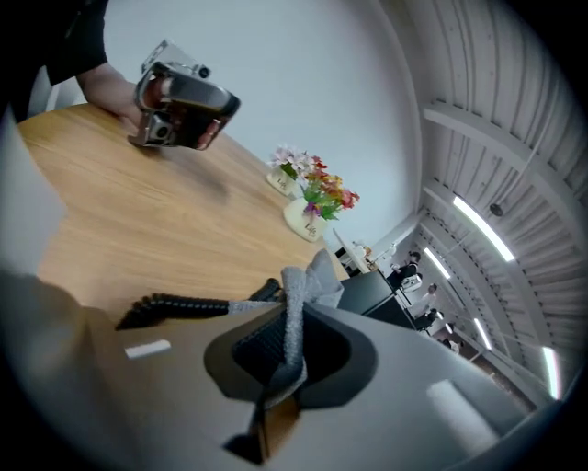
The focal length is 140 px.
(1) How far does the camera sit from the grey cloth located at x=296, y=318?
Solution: 9.0 cm.
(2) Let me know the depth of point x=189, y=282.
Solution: 9.5 cm.
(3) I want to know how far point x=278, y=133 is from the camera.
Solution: 104.5 cm.
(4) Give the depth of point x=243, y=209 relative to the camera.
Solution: 24.7 cm.
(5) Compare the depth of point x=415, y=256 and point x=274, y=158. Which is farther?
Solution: Point x=415, y=256.
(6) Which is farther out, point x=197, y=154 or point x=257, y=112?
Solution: Point x=257, y=112.
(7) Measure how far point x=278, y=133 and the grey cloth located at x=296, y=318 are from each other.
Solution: 133.7 cm.
